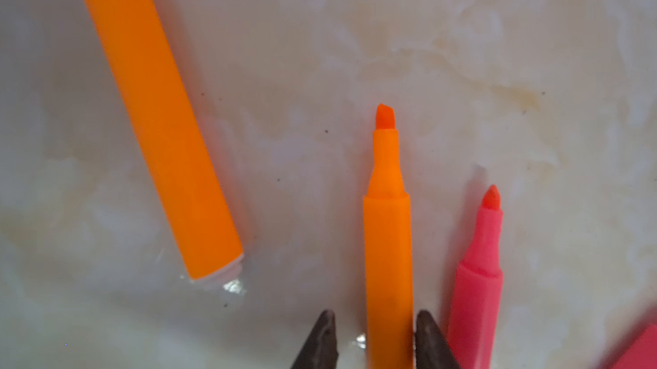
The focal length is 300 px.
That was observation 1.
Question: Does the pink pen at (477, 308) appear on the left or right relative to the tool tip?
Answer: Right.

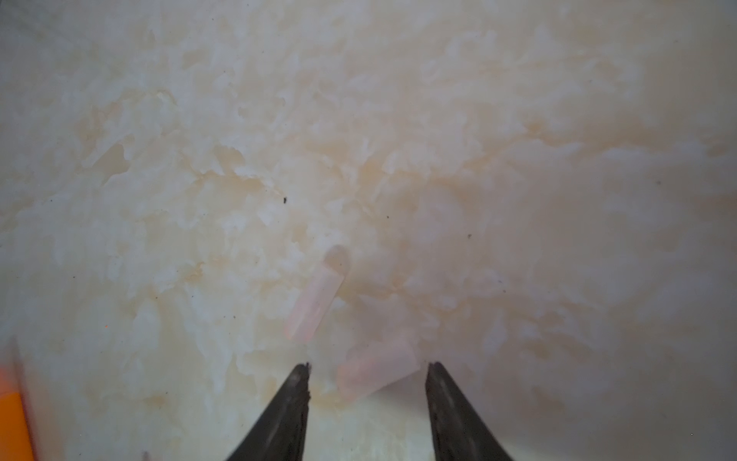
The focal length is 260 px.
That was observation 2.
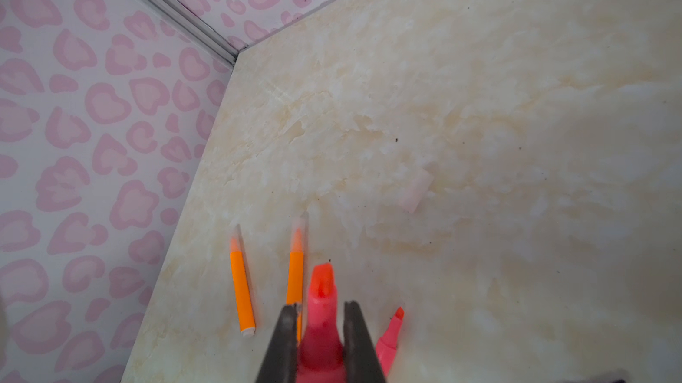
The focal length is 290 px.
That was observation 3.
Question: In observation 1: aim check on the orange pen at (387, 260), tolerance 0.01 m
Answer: No.

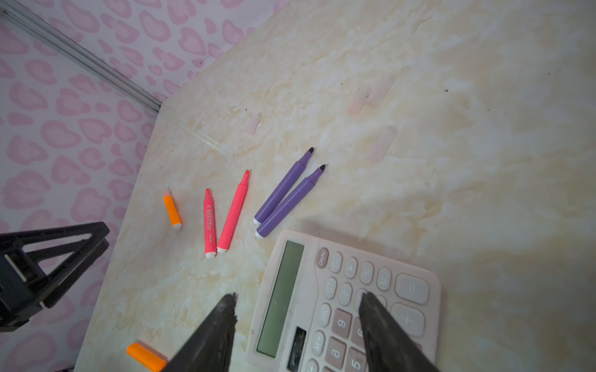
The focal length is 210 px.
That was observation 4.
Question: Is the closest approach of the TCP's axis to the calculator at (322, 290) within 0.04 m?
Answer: No.

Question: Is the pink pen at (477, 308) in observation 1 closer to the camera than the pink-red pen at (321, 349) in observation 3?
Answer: No.

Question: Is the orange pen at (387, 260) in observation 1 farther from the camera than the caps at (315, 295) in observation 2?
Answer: No.

